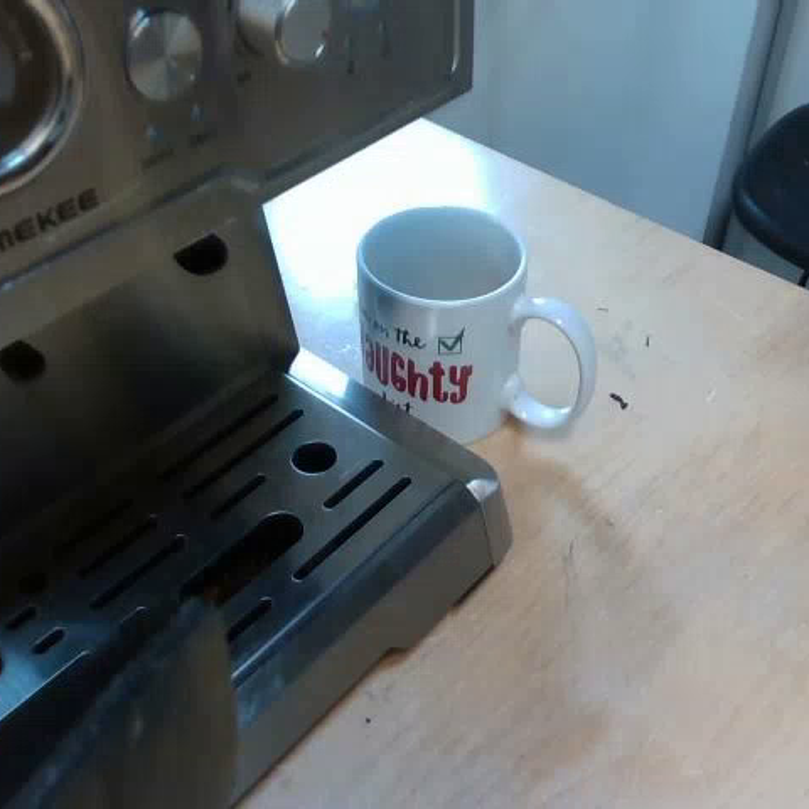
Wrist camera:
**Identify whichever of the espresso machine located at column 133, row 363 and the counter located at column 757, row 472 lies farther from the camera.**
counter

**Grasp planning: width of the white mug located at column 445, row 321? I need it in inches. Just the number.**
4

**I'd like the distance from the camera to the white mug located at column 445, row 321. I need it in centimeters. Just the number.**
46

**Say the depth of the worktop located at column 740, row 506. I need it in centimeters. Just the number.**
51

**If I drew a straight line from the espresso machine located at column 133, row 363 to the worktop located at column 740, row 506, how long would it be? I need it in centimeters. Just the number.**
29

